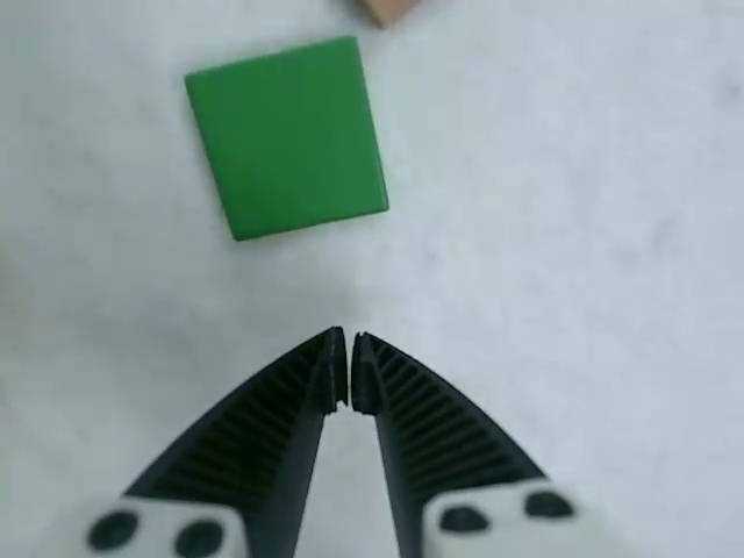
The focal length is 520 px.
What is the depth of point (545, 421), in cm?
14.2
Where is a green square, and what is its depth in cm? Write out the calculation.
Position in the image: (288, 137)
Opposite edges: (269, 55), (310, 225)
Size in pixels = √((310 − 269)² + (225 − 55)²) = 175 px
Real size ≈ 3.5 cm
Depth = focal length × real size ÷ size in pixels = 520 × 3.5 ÷ 175 = 10.4 cm
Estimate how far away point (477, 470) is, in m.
0.085
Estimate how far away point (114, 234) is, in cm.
12.5
